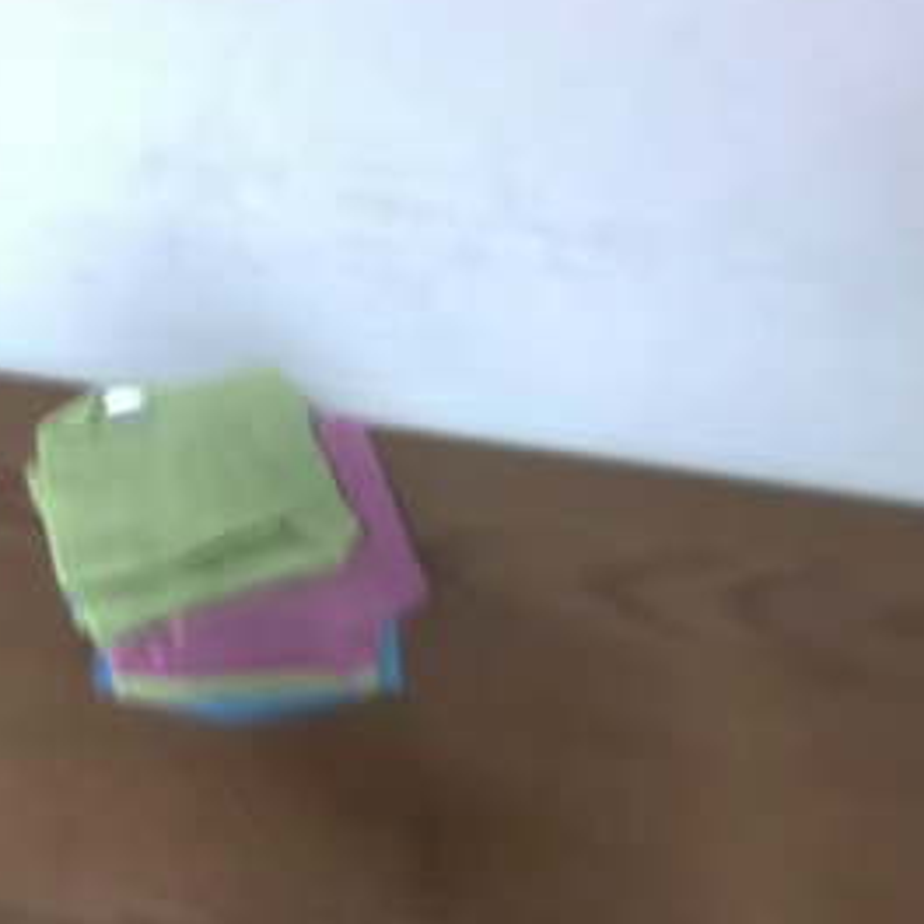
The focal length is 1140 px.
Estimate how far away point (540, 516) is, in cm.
75.4
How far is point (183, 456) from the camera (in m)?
0.581
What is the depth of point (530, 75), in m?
0.594
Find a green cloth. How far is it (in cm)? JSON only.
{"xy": [183, 488], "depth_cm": 57.2}
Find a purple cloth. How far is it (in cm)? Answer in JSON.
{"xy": [302, 624], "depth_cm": 58.6}
